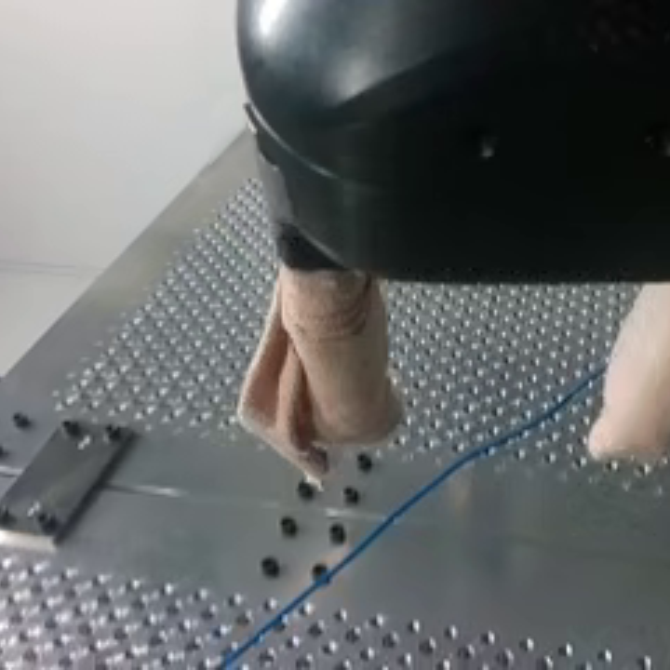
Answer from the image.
What's the real length of the small metal plate at <37, 509>, longest dimension? Roughly is fine.
Answer:
0.10 m end to end.
what depth is the small metal plate at <37, 509> at
Roughly is fine.
Answer:
Depth: 0.52 m.
